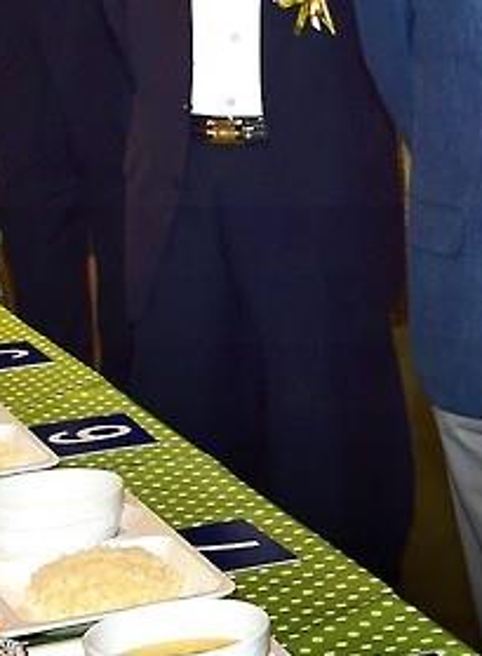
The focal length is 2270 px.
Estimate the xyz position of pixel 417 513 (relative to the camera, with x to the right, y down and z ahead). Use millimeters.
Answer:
(338, 356, 4375)

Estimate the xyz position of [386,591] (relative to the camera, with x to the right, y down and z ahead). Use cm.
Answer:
(12, 21, 181)

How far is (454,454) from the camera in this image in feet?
9.14

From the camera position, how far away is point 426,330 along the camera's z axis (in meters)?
2.76

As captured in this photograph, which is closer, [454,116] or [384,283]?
[454,116]

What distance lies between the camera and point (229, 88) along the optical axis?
10.9 ft

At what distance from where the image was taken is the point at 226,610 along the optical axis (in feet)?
5.22

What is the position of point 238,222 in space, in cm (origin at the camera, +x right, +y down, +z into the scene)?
(0, -16, 335)

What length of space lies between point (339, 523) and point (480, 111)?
1.10 meters

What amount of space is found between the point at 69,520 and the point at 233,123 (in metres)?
1.50

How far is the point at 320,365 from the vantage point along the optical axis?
3.46 meters

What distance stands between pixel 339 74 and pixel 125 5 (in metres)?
0.41

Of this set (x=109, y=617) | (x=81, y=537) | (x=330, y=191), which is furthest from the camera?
(x=330, y=191)

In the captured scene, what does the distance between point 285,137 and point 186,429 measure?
53 centimetres

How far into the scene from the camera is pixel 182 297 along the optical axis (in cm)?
345

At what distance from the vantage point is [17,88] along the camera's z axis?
440cm

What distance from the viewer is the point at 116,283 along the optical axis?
175 inches

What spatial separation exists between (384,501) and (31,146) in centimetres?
121

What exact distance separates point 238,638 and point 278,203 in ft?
5.92

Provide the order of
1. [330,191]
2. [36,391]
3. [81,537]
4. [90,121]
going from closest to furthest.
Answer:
[81,537], [36,391], [330,191], [90,121]

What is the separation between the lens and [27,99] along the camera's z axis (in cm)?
440

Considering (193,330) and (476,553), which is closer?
(476,553)
